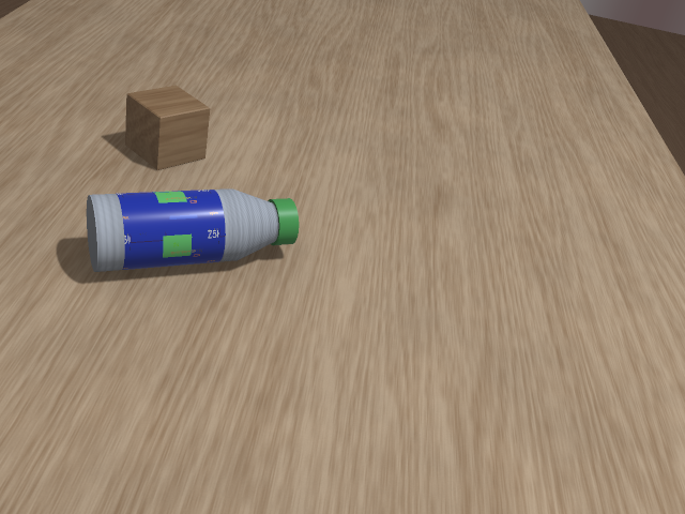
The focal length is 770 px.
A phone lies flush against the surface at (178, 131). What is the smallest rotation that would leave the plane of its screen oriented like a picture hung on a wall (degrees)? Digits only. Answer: 0
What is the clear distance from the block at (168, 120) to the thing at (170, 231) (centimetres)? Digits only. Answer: 8.7
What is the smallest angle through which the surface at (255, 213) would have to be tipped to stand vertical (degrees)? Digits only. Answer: 48
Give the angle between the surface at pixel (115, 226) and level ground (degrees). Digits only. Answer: 48
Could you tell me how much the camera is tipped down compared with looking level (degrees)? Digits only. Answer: 34
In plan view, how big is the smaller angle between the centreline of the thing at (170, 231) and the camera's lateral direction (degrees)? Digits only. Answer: 23
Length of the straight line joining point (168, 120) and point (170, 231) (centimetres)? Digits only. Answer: 13.5
